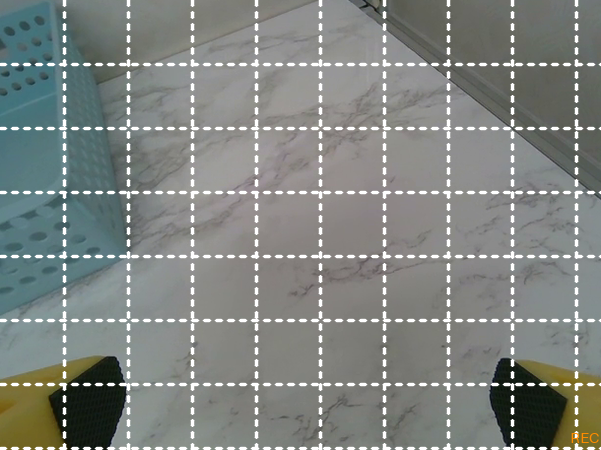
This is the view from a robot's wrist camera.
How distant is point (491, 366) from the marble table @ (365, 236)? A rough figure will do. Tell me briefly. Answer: The marble table @ (365, 236) and point (491, 366) sit about 10 cm from each other.
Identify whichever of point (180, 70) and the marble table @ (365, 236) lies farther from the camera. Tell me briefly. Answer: Of point (180, 70) and the marble table @ (365, 236), the camera is farther from point (180, 70).
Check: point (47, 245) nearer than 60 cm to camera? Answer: Yep
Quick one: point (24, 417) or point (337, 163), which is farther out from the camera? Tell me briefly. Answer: Of point (337, 163) and point (24, 417), the more distant from the viewpoint is point (337, 163).
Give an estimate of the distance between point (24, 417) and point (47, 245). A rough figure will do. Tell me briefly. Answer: The direct distance between point (24, 417) and point (47, 245) works out to 20 cm.
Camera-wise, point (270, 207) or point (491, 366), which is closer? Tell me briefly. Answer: Of point (270, 207) and point (491, 366), the camera is closer to point (491, 366).
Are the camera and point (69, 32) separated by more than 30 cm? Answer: Yep
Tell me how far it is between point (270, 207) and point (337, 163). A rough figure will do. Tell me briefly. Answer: From point (270, 207) to point (337, 163) it is 6 cm.
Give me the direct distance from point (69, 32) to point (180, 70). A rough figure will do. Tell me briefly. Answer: The estimated distance from point (180, 70) to point (69, 32) is 12 cm.
